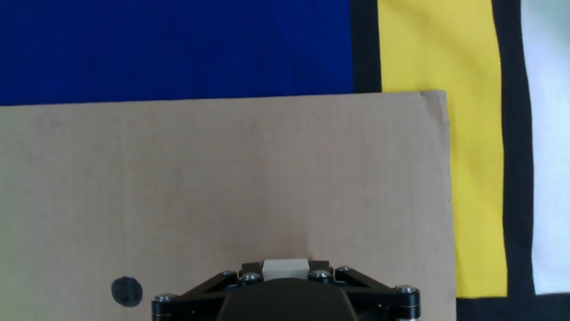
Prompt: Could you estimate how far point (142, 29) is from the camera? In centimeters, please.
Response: Somewhere near 29.2cm.

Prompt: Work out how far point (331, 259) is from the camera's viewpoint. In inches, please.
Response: Depth: 11.3in.

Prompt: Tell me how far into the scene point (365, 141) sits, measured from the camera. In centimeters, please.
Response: Approximately 28.9cm.

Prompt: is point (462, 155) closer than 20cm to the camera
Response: No.

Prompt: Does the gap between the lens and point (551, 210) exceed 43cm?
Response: No.

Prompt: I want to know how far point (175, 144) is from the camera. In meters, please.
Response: 0.288m from the camera.

